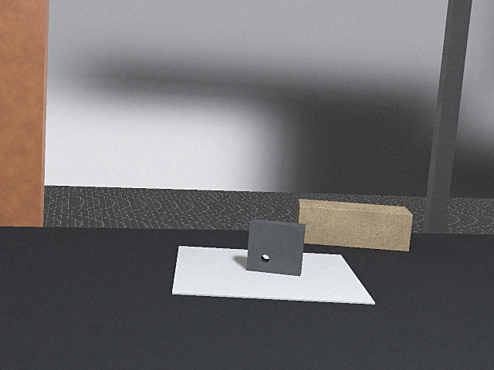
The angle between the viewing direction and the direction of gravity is 81°.
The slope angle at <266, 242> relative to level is 90°.
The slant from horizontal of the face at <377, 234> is 90°.
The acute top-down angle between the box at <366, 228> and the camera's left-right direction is 2°.
